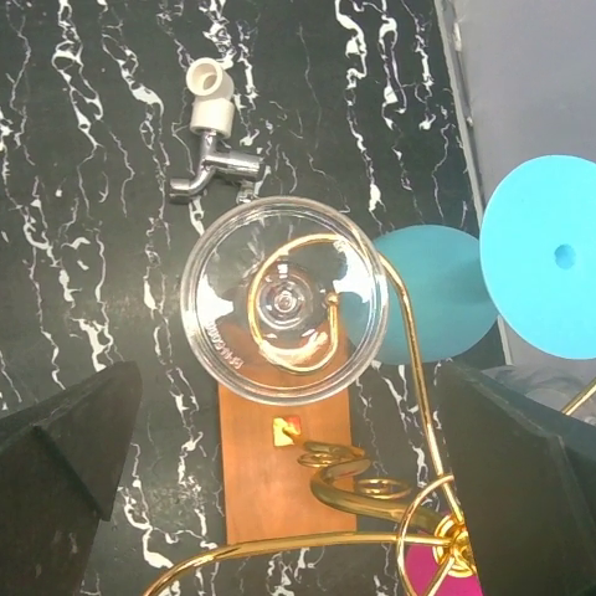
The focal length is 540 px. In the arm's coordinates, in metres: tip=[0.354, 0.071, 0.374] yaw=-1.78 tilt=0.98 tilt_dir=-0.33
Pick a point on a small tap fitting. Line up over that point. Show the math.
Small tap fitting: at (236, 167)
Where the gripper would land: (270, 369)
Gap right in the image ≈ 0.015 m (measured in the arm's xy plane; from this camera angle, the point appears left of the landing spot)
Gap up in the image ≈ 0.176 m
Image right, in the arm's axes = (cos(yaw), sin(yaw)) = (cos(-1.78), sin(-1.78)) = (-0.208, -0.978)
Image up, in the arm's axes = (-sin(yaw), cos(yaw)) = (0.978, -0.208)
Move = gap right × image right + gap up × image up = 0.015 × (-0.208, -0.978) + 0.176 × (0.978, -0.208) = (0.169, -0.051) m
New position = tip + move = (0.354, 0.071) + (0.169, -0.051) = (0.523, 0.020) m
Distance to move = √(0.169² + (-0.051)²) = 0.177 m
Lined up before moving (within 0.02 m)? 0.177 ≥ 0.02, so no
